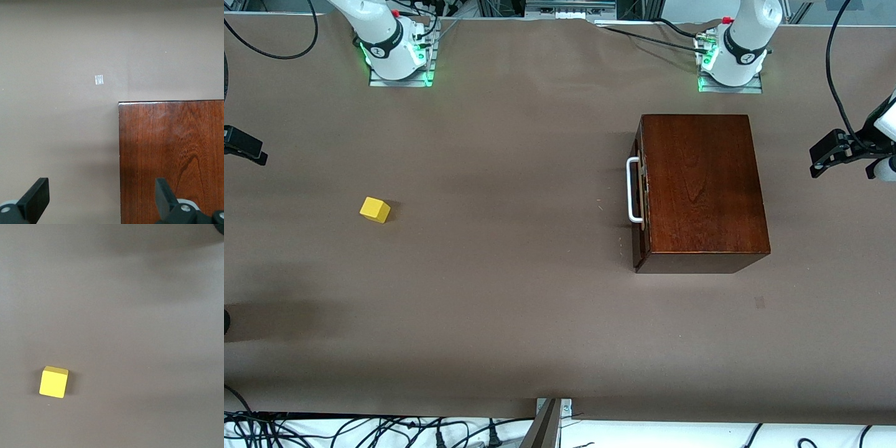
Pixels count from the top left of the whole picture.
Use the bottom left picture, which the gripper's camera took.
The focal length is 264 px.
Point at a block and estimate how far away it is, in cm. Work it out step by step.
Pixel: (53, 382)
Edge pixels: (41, 379), (67, 384)
Apparent span = sqrt((67 - 41)^2 + (384 - 379)^2) = 26 px
Real span: about 5.2 cm
Distance = focal length * real span / apparent span = 264 * 5.2 / 26 = 52.8 cm
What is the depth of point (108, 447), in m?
0.60
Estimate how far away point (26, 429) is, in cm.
59.6
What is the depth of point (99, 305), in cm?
54.2
